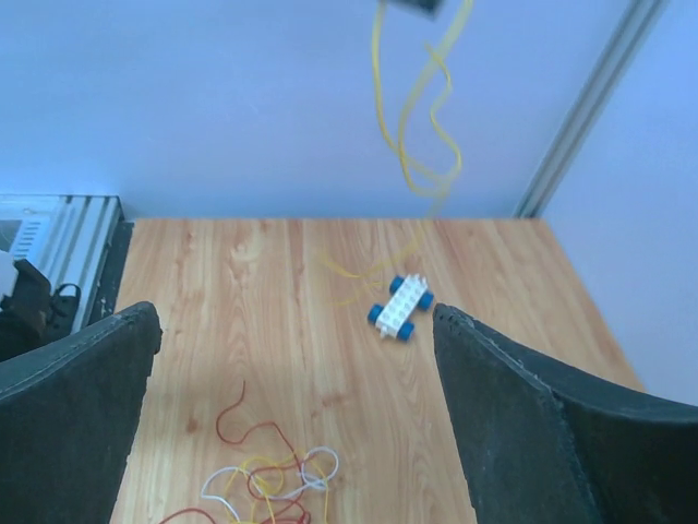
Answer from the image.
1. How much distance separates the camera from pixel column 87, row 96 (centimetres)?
61.6 centimetres.
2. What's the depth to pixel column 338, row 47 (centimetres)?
61.9 centimetres from the camera.
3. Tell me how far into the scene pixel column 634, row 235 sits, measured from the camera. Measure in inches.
Roughly 26.3 inches from the viewpoint.
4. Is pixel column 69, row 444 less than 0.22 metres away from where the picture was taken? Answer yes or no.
Yes
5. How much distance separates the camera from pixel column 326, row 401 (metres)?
The depth is 0.570 metres.
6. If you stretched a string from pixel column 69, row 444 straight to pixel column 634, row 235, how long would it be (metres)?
It comes to 0.734 metres.
